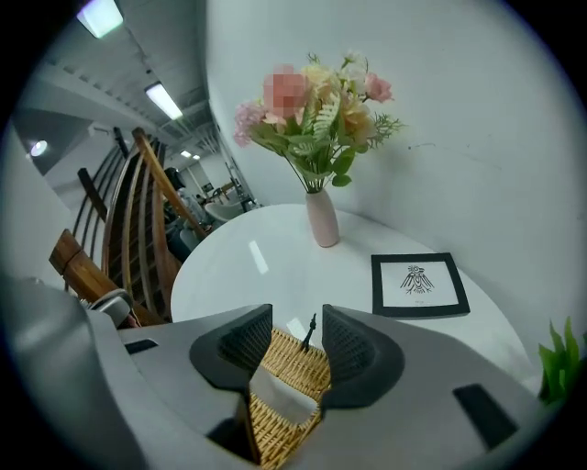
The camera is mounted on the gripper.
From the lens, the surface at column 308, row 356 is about 0.152 m away.
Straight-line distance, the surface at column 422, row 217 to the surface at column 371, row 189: 0.124 m.
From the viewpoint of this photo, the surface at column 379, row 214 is 0.300 m away.
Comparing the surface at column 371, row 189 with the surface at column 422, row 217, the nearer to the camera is the surface at column 422, row 217.
